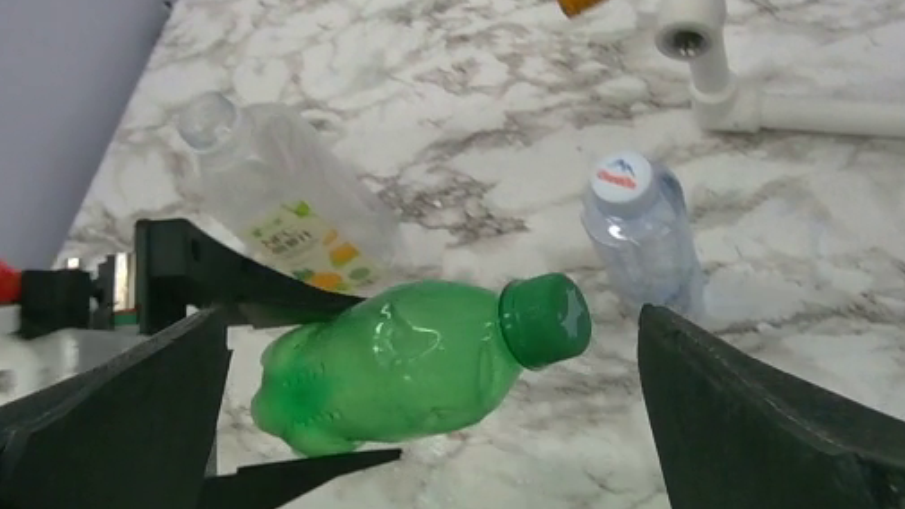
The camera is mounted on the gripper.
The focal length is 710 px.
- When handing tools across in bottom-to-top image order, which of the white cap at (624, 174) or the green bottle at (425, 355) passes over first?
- The green bottle
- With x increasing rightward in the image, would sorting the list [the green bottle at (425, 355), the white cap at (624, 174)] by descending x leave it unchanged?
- No
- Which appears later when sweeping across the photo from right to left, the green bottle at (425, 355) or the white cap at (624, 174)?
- The green bottle
